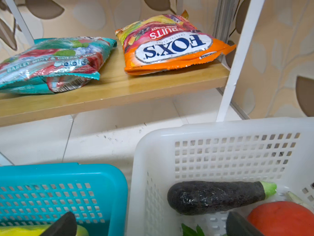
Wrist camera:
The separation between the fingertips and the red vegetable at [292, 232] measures 15.0 cm.
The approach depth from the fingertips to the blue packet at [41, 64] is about 10.8 cm.
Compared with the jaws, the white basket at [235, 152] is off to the right.
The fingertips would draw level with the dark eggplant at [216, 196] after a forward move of 8.3 cm.
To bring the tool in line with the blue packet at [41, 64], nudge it left.
